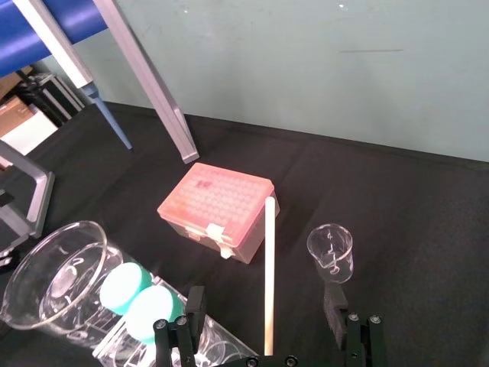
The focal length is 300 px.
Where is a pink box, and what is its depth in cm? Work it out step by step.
Position in the image: (215, 206)
Opposite edges: (205, 245), (224, 169)
Size in the image = √((224 − 205)² + (245 − 169)²) = 78 px
Actual size ≈ 9.1 cm
Depth = focal length × actual size ÷ size in the image = 300 × 9.1 ÷ 78 = 35.0 cm
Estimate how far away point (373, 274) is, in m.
0.286
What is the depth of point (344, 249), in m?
0.280
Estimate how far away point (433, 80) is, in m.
0.557
